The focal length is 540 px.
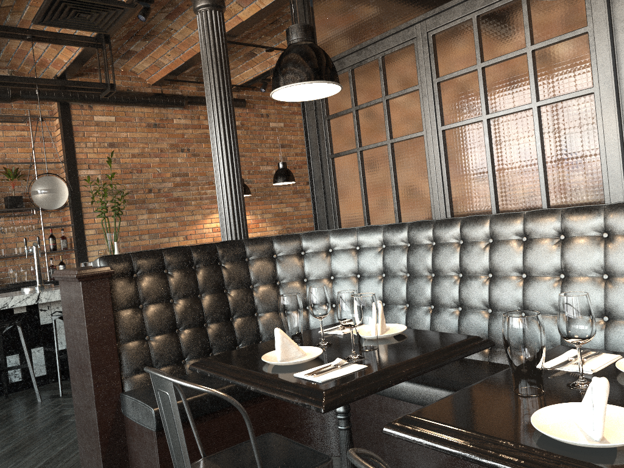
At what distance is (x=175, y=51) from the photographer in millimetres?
6764

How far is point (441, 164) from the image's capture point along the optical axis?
3.43 meters

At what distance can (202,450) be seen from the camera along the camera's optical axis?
6.44 feet

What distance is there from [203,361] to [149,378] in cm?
85

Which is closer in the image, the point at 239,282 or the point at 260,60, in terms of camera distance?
the point at 239,282

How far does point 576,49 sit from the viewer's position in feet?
8.97

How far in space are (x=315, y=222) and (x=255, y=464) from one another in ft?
9.04

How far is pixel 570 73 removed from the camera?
2767 mm

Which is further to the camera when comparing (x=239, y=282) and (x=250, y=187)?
(x=250, y=187)

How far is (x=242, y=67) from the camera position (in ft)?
25.7

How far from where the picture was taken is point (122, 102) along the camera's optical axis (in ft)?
23.9

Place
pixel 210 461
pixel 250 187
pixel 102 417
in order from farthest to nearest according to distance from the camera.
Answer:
pixel 250 187 > pixel 102 417 > pixel 210 461

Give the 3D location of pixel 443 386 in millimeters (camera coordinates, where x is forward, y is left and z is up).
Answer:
(2310, -564, -650)

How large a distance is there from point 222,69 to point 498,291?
8.18 feet

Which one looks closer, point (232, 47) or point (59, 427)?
point (59, 427)

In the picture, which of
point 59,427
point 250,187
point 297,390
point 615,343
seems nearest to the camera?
point 297,390

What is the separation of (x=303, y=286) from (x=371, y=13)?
1.97 metres

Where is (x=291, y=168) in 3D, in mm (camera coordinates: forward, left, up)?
(9262, 350, 1123)

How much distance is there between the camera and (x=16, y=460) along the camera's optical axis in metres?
3.33

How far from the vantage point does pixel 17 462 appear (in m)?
3.31

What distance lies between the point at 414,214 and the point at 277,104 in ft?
19.7

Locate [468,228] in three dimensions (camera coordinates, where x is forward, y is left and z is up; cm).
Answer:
(279, -81, 3)

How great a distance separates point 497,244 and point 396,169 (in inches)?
48.9
